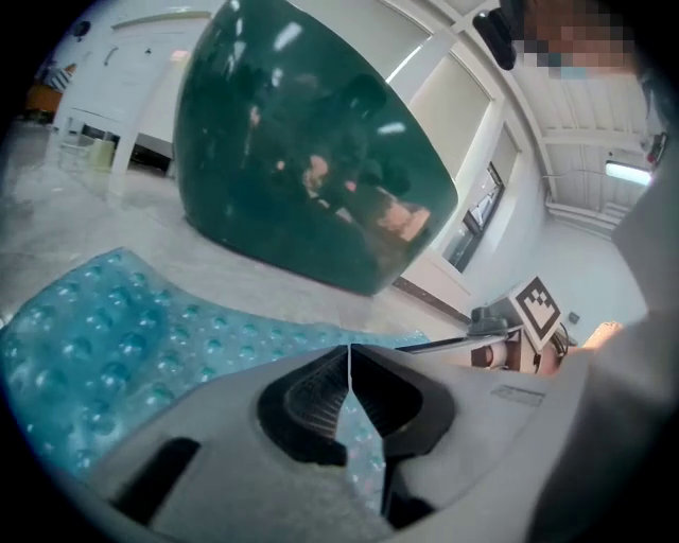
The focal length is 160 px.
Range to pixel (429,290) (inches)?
Approximately 52.9 in.
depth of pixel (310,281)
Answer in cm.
Approximately 47.2 cm.
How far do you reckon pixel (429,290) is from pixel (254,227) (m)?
Approximately 1.436 m.
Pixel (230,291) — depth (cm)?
Approximately 25.1 cm.
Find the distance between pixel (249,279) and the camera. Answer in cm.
Approximately 31.5 cm.
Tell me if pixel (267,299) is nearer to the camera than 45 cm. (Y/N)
Y.
